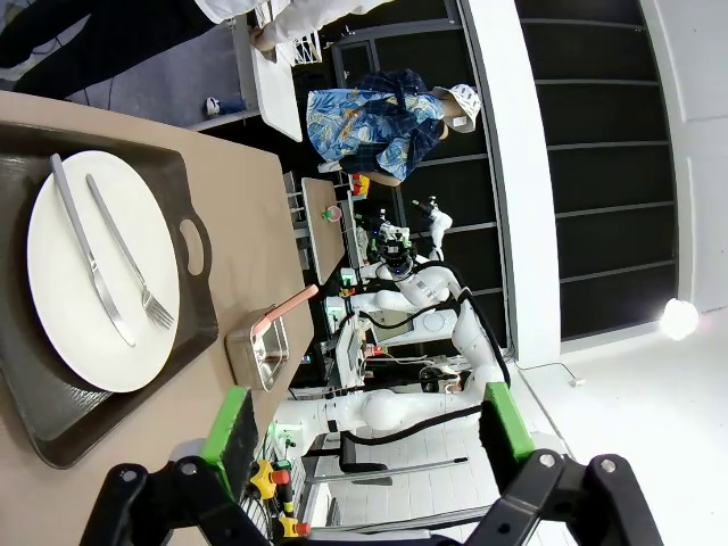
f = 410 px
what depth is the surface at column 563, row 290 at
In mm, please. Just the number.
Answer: 4920
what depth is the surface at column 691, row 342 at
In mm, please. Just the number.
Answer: 4240
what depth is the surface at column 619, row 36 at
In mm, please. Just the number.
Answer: 3950
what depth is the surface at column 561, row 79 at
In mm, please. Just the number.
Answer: 4195
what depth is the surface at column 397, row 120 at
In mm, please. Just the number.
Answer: 1854
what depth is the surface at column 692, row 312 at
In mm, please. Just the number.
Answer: 2314
